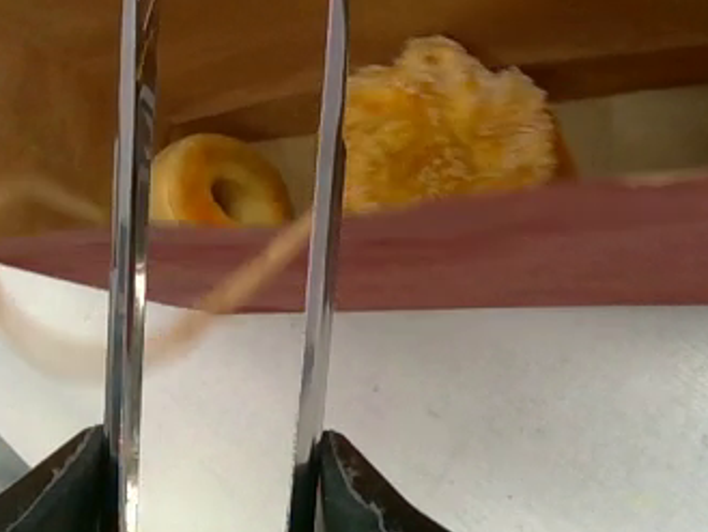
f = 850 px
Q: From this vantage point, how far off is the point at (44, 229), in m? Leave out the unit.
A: 0.377
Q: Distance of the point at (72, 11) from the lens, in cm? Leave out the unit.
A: 36.7
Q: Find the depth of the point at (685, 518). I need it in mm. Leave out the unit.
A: 430
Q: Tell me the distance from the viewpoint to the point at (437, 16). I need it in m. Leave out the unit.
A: 0.416
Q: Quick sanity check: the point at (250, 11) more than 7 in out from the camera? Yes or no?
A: Yes.
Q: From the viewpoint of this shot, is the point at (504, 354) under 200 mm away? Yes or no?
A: No.
